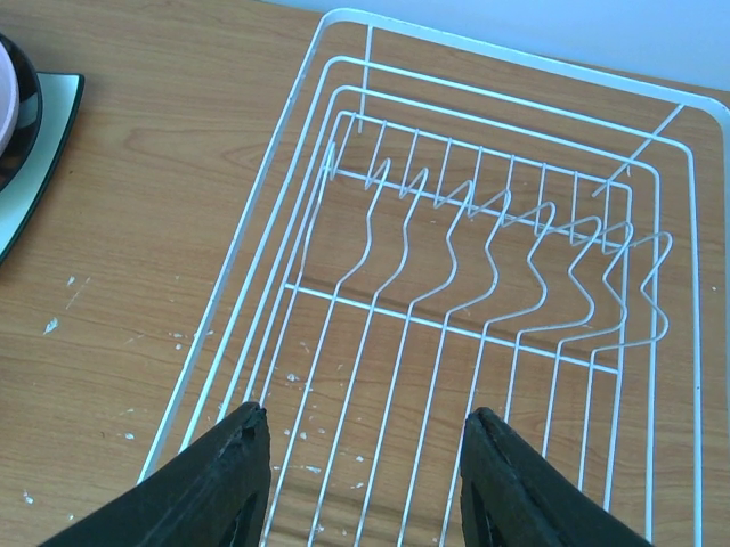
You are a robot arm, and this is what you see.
How far does the rack near 479,211 sit from pixel 415,504 in millimetres? Tell me briefly.
=> 249 millimeters
Looking at this photo, what's the depth of pixel 343,156 in millimetres? Tell me briefly.
=> It's roughly 418 millimeters from the lens.
distance from camera to pixel 221,51 in millimetres? Tell me briefly.
=> Close to 452 millimeters.
Depth difference? pixel 439,48 vs. the white square plate near 29,188. Use millimetres. Tell me briefly.
=> Close to 110 millimeters.
Need depth of the black-rimmed plate from the camera. Use millimetres. Tell me briefly.
=> Approximately 351 millimeters.
